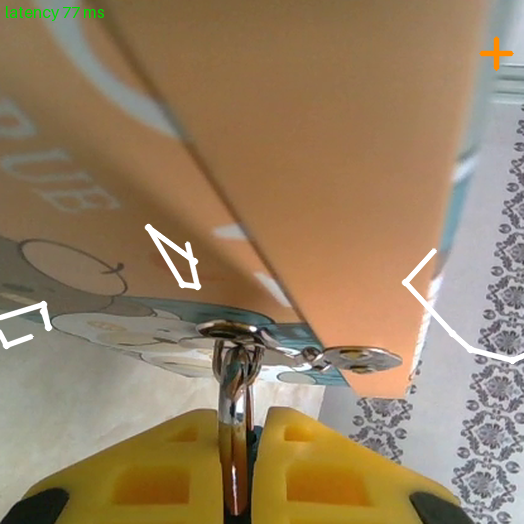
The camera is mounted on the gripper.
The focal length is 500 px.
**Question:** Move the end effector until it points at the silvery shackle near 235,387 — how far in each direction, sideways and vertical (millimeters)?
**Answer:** 0 mm to the left and 22 mm up in the end effector's frame.

